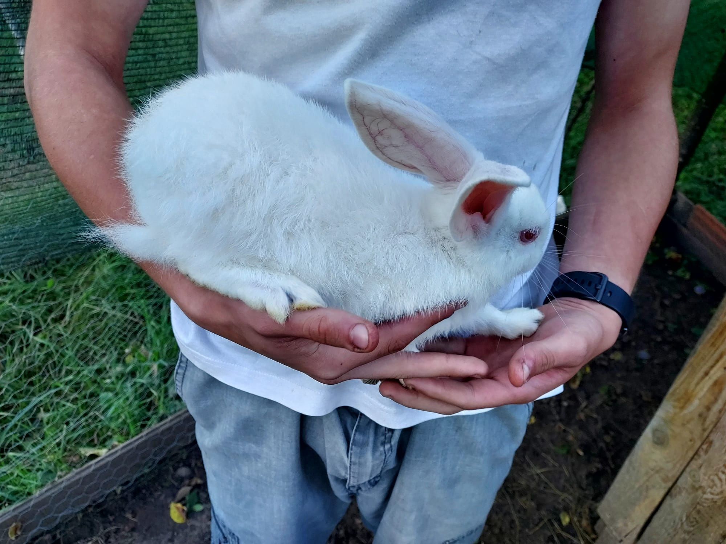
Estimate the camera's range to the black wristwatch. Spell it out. Fifty-five centimetres.
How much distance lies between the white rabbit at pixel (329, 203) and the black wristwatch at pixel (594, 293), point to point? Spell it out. Twenty-three centimetres.
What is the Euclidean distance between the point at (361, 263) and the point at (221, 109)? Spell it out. Fourteen centimetres.
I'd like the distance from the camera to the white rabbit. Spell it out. Forty-six centimetres.
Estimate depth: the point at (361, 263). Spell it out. Forty-eight centimetres.
